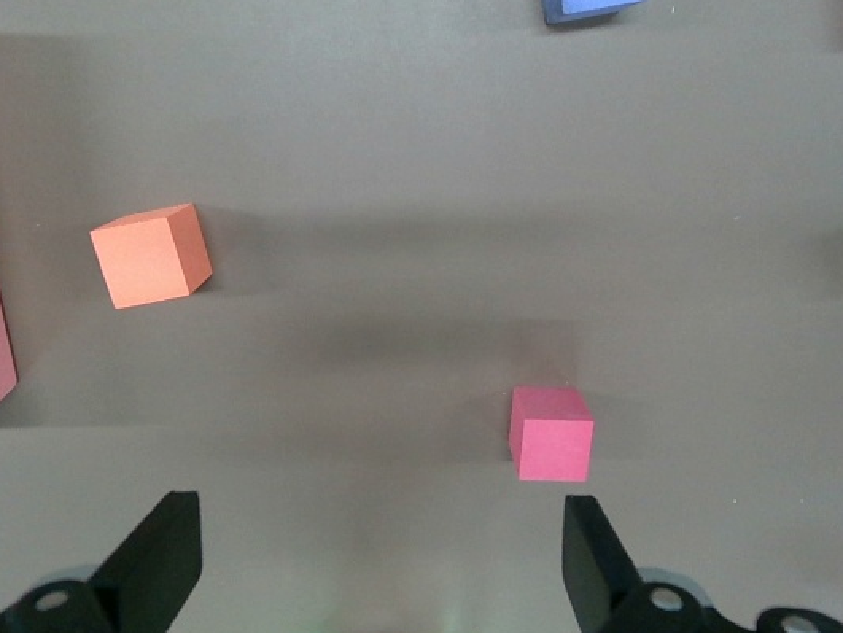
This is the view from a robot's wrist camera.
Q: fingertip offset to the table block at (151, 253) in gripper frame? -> left by 19.1 centimetres, then up by 5.3 centimetres, then forward by 29.6 centimetres
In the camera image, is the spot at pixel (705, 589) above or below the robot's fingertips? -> below
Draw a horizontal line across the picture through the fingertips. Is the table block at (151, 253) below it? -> no
